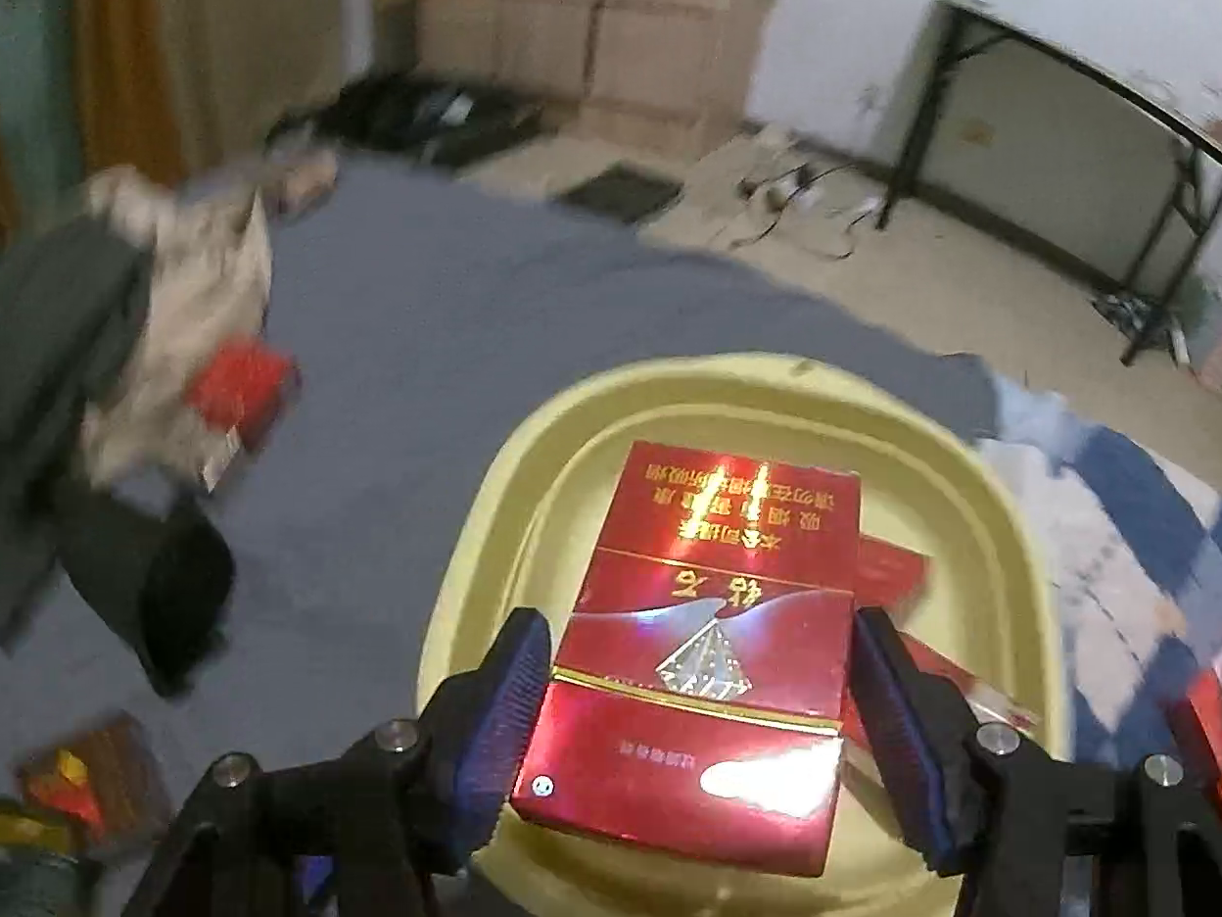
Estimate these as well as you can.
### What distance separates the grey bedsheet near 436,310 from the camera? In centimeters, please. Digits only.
32.7

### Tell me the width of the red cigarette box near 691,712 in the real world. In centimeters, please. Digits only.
5.3

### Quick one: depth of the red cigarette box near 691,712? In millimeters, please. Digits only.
99

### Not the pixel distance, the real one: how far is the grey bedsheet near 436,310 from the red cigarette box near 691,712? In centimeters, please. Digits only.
30.6

